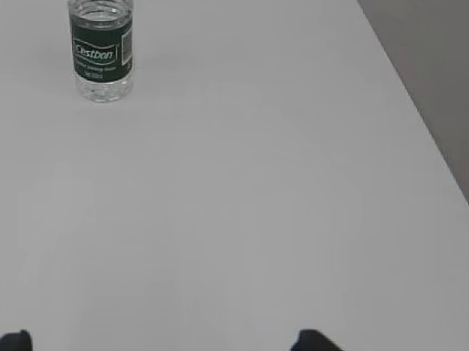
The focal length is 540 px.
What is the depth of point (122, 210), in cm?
44.9
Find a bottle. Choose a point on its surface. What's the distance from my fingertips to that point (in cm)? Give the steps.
Where the fingertips would meet: at (157, 350), depth ≈ 12.1 cm
Bottle: at (101, 13), depth ≈ 47.4 cm
Ahead = object depth - fingertip depth = 47.4 - 12.1 = 35.3 cm
Right of the fingertips ≈ -5.2 cm
Down from the fingertips ≈ -22.0 cm
Total distance = √(ahead² + right² + down²) = √(35.3² + (-5.2)² + (-22.0)²) = 41.9 cm
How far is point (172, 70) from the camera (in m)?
0.579
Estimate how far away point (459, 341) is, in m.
0.386
